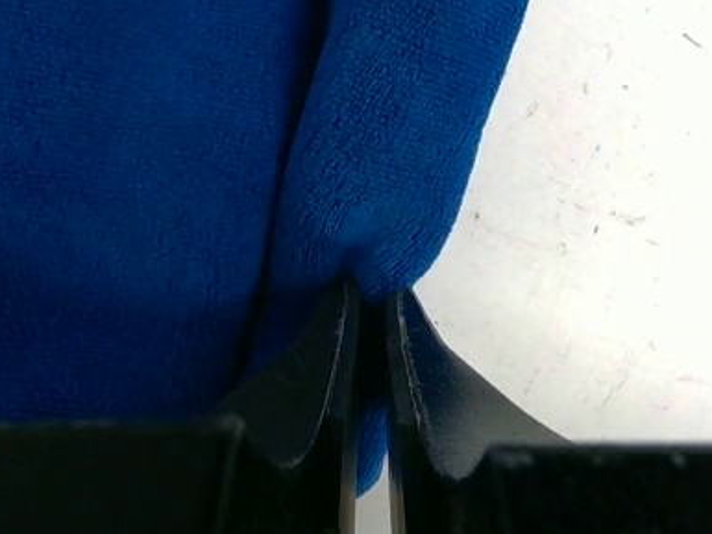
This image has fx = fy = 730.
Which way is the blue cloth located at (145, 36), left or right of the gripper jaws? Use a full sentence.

To bring the tool in line with the blue cloth, nudge it left.

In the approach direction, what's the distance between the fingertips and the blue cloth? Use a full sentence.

The forward offset of the blue cloth from the gripper's fingertips along the approach axis is 2.5 cm.

